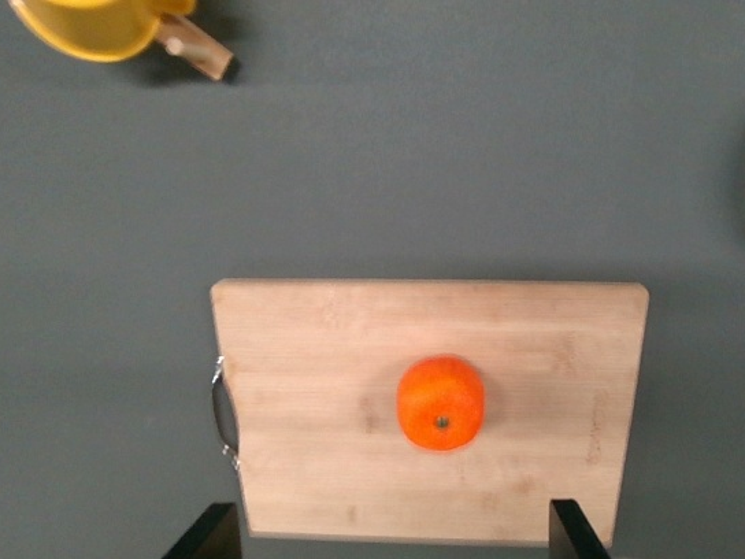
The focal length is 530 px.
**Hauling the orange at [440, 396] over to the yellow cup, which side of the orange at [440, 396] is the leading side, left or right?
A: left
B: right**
A

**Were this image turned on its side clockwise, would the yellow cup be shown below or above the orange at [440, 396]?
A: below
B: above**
B

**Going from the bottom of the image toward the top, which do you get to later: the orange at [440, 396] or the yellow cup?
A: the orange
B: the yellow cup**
B

